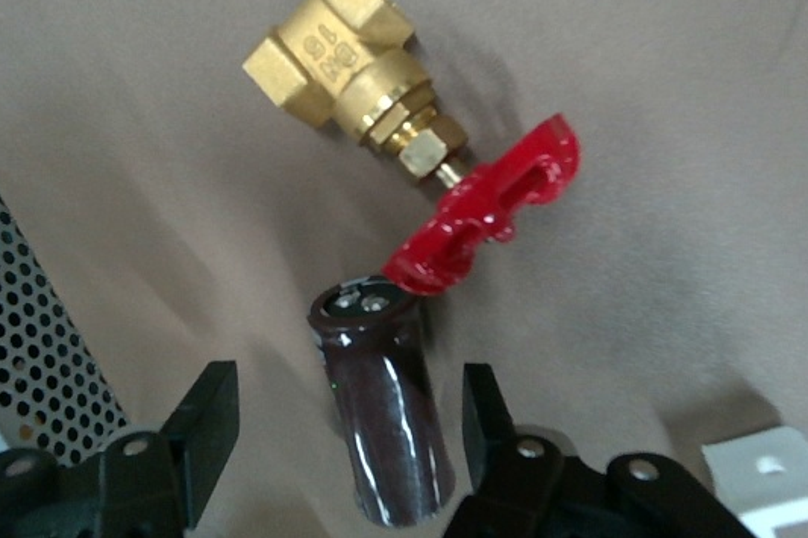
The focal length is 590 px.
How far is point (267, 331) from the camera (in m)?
0.176
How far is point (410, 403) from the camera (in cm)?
14.8
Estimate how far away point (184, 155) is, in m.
0.163
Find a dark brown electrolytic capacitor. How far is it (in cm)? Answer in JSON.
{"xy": [366, 322], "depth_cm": 14.2}
